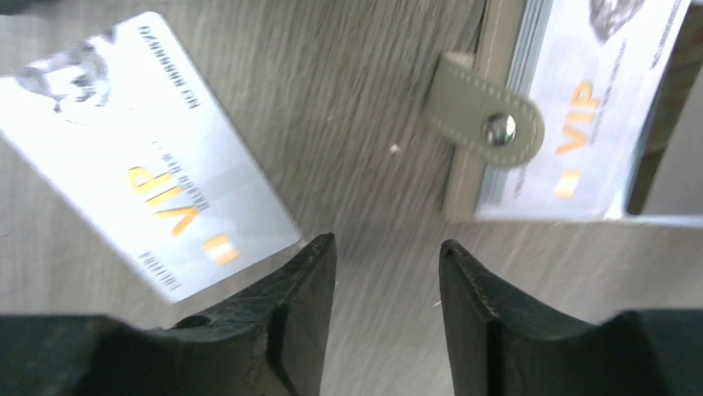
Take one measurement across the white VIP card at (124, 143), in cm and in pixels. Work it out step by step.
Actual size ≈ 8.5 cm
Opposite edges: (66, 52), (213, 282)
Size in the image = sqrt((213 - 66)^2 + (282 - 52)^2) = 273 px
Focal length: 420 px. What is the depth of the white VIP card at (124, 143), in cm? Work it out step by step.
Depth = focal length * actual size / size in the image = 420 * 8.5 / 273 = 13.1 cm
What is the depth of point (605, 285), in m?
0.215
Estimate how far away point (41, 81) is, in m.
0.113
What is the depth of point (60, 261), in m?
0.135
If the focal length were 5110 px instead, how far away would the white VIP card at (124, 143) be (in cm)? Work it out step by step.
Depth = focal length * actual size / size in the image = 5110 * 8.5 / 273 = 159.1 cm
